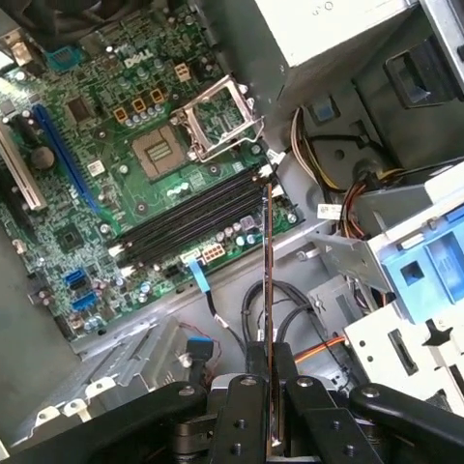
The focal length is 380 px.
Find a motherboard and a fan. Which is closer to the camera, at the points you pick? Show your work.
Motherboard: at (115, 152), depth ≈ 34.9 cm
Fan: at (57, 23), depth ≈ 27.1 cm
Comparison: 27.1 < 34.9
Answer: fan
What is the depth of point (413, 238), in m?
0.212
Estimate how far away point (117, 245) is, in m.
0.336
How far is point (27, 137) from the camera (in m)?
0.340
